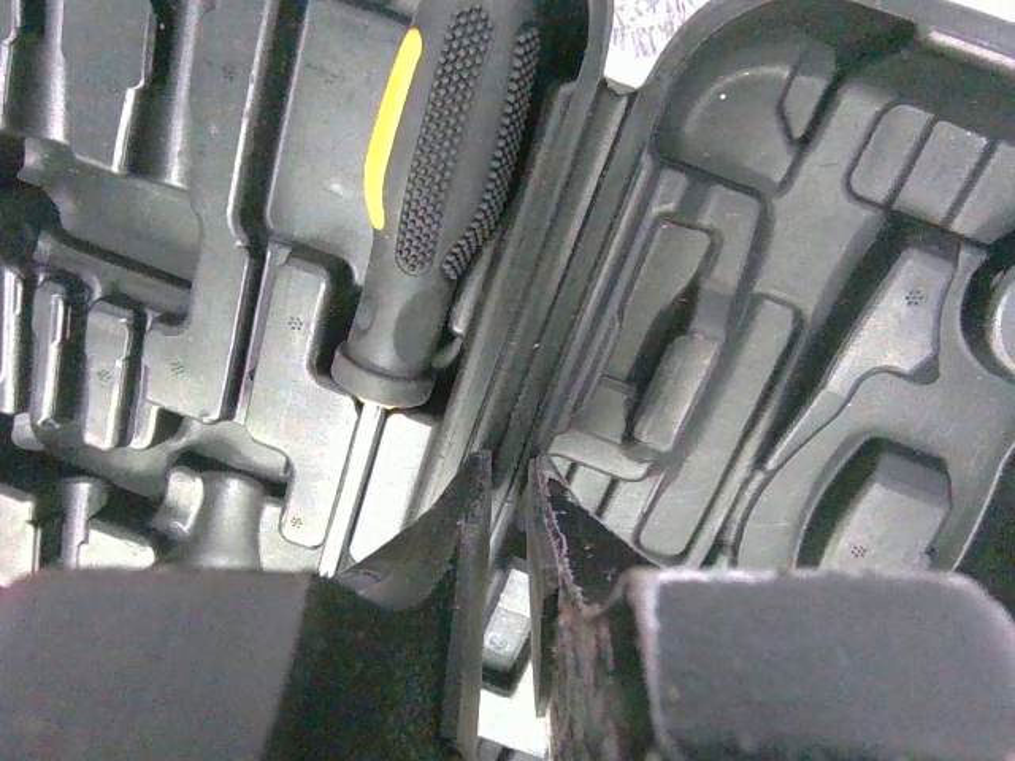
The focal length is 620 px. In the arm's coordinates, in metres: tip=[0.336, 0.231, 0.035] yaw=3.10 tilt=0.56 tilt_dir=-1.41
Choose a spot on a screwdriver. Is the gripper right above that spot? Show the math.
Screwdriver: pixel (452, 118)
Going straight down, the gripper lands at: (514, 450)
Error right in the image ≈ -0.012 m
Error up in the image ≈ 0.078 m
Image right, in the arm's axes = (cos(yaw), sin(yaw)) = (cos(3.10), sin(3.10)) = (-0.999, 0.042)
Image up, in the arm's axes = (-sin(yaw), cos(yaw)) = (-0.042, -0.999)
Move = error right × image right + error up × image up = -0.012 × (-0.999, 0.042) + 0.078 × (-0.042, -0.999) = (0.009, -0.078) m
Goal = tip + move = (0.336, 0.231) + (0.009, -0.078) = (0.345, 0.153) m
Distance to move = √(0.009² + (-0.078)²) = 0.079 m
Lined up (within 0.02 m)? 0.079 ≥ 0.02, so no
